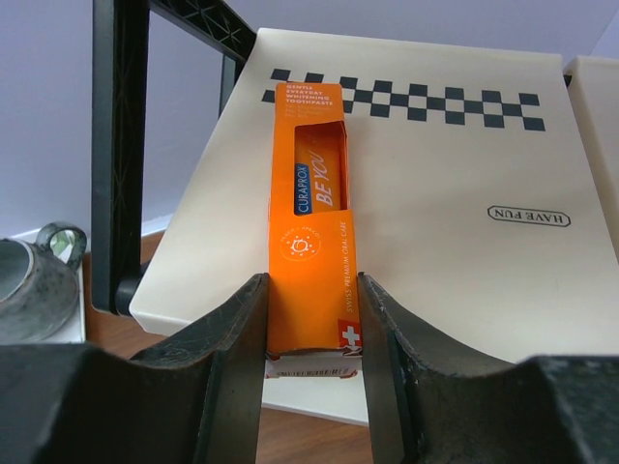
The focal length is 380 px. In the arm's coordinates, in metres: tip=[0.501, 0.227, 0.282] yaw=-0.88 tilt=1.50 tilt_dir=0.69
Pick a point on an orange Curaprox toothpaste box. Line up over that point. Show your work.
Orange Curaprox toothpaste box: pixel (314, 326)
Where the gripper would land: (313, 283)
Error right in the picture: about 0.001 m
Error up in the picture: about -0.020 m
Picture right, in the arm's axes = (cos(yaw), sin(yaw)) = (cos(-0.88), sin(-0.88)) = (0.637, -0.771)
Picture up, in the arm's axes = (-sin(yaw), cos(yaw)) = (0.771, 0.637)
Move = error right * picture right + error up * picture up = 0.001 * (0.637, -0.771) + (-0.020) * (0.771, 0.637) = (-0.015, -0.014) m
Goal = tip + move = (0.501, 0.227) + (-0.015, -0.014) = (0.486, 0.213) m
Distance to move = sqrt((-0.015)^2 + (-0.014)^2) = 0.021 m
Lined up before the move (within 0.02 m)? 0.021 >= 0.02, so no
